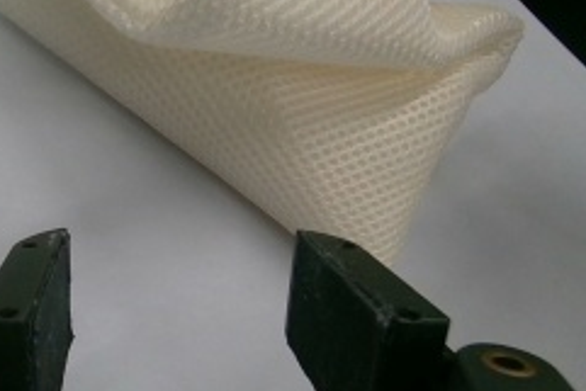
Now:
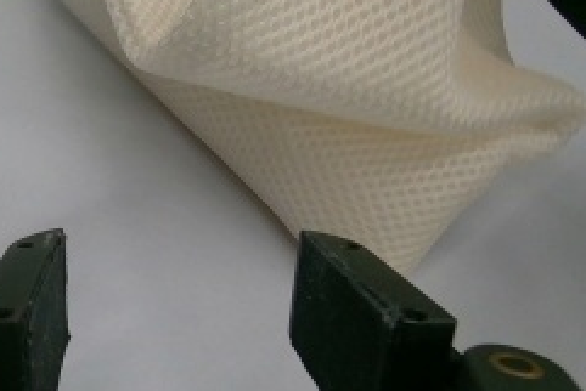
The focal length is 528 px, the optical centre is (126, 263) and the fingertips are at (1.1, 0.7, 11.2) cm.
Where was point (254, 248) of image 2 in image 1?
[239, 242]
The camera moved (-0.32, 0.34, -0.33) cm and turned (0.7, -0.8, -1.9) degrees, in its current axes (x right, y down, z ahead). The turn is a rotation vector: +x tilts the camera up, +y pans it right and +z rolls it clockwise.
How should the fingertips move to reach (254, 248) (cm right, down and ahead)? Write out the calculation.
Match in image 1: (239, 242)
Lens distortion: small
Corrected for the turn = (239, 242) rotated by (-0.7, 0.8, 1.9) degrees = (247, 252)
Shift in x = 247 - 254 = -7 px, too small to triangulate
Depth: about 21.1 cm
Right of the camera = (x - centre x) * depth / focal length = (254 - 126) * 21.1 / 528 = 5.1 cm
Down from the camera = (y - centre y) * depth / focal length = (248 - 263) * 21.1 / 528 = -0.6 cm
Offset = (right, down, depth) - fingertips = (5.1, -0.6, 21.1) - (1.1, 0.7, 11.2) = (4.0, -1.3, 9.9) cm
Between the fingers? no
